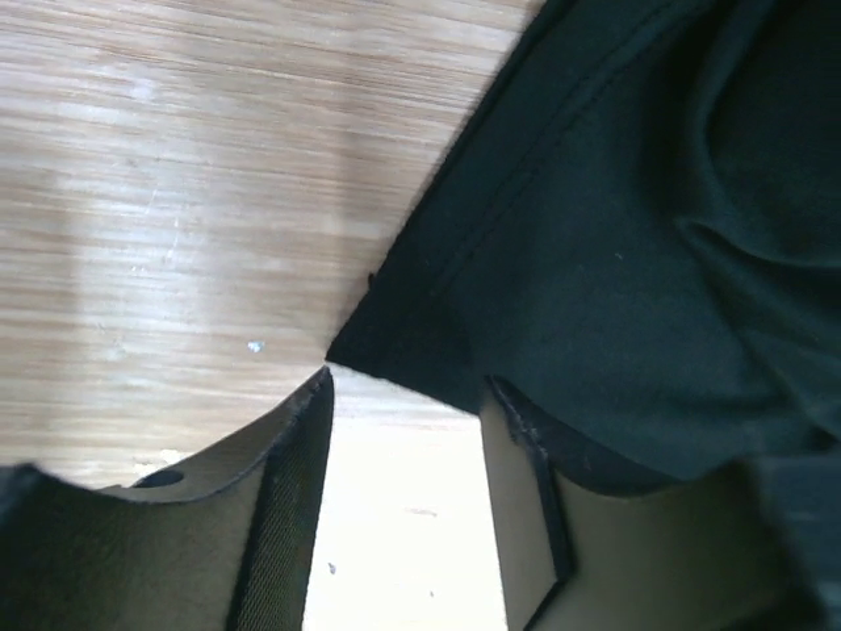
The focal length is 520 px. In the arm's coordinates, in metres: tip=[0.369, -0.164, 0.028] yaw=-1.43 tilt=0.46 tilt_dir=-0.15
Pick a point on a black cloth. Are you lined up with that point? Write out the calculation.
Black cloth: pixel (620, 243)
Spot straight below the gripper: (404, 359)
Offset right in the image: about 0.064 m
Offset up in the image: about 0.035 m
Image right, in the arm's axes = (cos(yaw), sin(yaw)) = (cos(-1.43), sin(-1.43)) = (0.140, -0.990)
Image up, in the arm's axes = (-sin(yaw), cos(yaw)) = (0.990, 0.140)
Move = offset right * image right + offset up * image up = 0.064 * (0.140, -0.990) + 0.035 * (0.990, 0.140) = (0.044, -0.058) m
Target = tip + move = (0.369, -0.164) + (0.044, -0.058) = (0.413, -0.222) m
Distance to move = sqrt(0.044^2 + (-0.058)^2) = 0.073 m
Lined up (within 0.02 m)? 0.073 >= 0.02, so no
